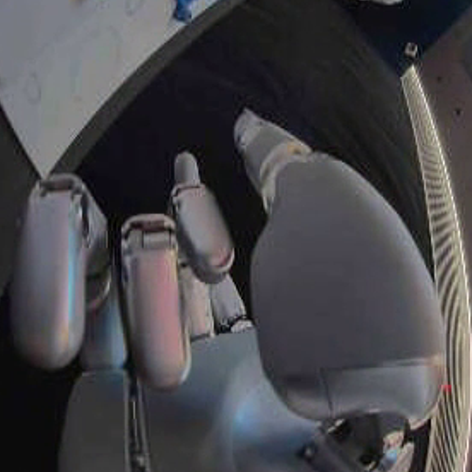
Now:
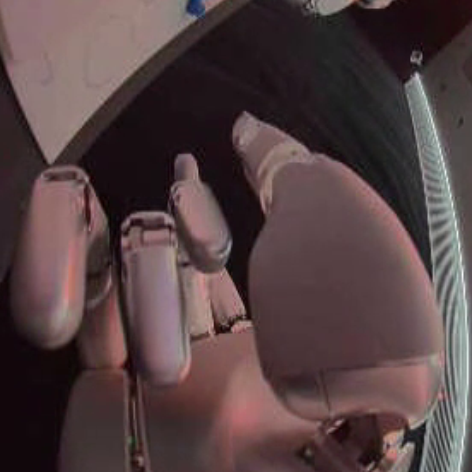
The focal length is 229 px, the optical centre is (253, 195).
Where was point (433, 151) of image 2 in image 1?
[432, 144]
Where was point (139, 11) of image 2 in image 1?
[124, 23]
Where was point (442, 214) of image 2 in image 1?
[442, 208]
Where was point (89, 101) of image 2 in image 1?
[79, 115]
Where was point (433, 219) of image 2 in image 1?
[433, 214]
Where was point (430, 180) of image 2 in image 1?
[429, 175]
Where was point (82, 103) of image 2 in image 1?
[72, 117]
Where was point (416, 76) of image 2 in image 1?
[412, 69]
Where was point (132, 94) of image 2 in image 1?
[123, 104]
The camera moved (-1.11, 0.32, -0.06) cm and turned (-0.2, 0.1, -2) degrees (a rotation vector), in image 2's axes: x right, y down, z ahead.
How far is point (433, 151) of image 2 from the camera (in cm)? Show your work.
In image 1: (432, 144)
Lens distortion: too large to triangulate
Depth ≈ 187.9 cm
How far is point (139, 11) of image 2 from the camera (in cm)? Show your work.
In image 1: (124, 23)
Lens distortion: too large to triangulate
Depth ≈ 17.8 cm
